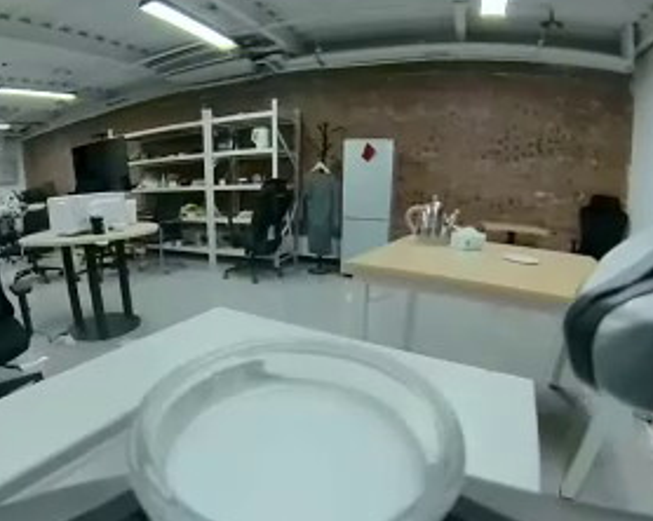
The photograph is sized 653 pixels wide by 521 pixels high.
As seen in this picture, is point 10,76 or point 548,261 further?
point 10,76

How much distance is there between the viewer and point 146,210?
4231 millimetres

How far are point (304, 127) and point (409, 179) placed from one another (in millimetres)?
1267

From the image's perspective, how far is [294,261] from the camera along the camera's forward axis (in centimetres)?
395.4

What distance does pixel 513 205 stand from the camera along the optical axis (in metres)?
3.245

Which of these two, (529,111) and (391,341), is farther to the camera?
(529,111)

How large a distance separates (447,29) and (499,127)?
3.548 ft

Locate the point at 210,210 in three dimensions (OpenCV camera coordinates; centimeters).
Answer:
(-122.7, -55.4, 364.2)

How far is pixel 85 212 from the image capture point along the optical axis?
1.735m

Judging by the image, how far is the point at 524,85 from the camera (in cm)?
304.5

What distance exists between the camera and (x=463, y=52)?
114.51 inches

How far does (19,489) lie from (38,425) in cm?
11.7

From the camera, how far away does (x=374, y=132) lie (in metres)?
3.562

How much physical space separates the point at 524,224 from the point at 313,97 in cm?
250.6

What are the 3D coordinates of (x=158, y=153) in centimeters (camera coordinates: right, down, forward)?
(-211.8, -141.1, 419.6)

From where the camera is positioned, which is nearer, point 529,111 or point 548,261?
point 548,261

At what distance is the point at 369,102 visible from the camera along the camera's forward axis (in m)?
3.527
